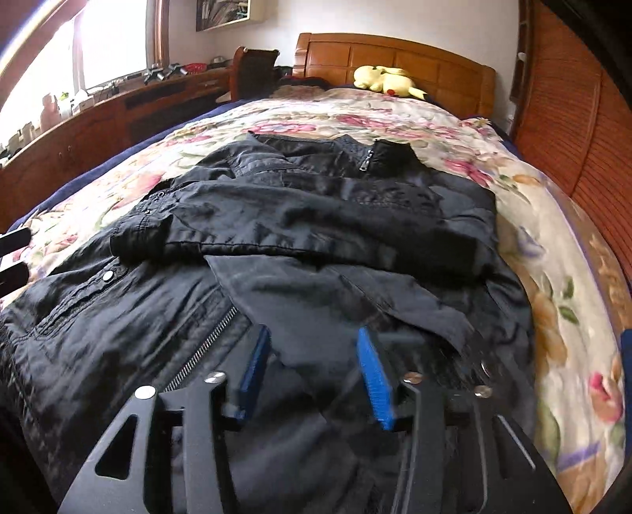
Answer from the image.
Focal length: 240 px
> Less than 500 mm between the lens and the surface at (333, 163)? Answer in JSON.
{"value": true}
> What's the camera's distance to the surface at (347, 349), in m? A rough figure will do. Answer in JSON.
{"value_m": 0.14}
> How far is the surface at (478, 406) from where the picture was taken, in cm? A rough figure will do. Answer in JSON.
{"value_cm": 6}
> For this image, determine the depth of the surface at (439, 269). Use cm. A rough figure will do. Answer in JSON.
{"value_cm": 20}
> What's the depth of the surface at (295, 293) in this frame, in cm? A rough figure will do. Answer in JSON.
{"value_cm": 17}
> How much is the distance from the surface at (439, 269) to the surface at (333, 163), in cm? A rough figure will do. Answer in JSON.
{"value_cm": 24}
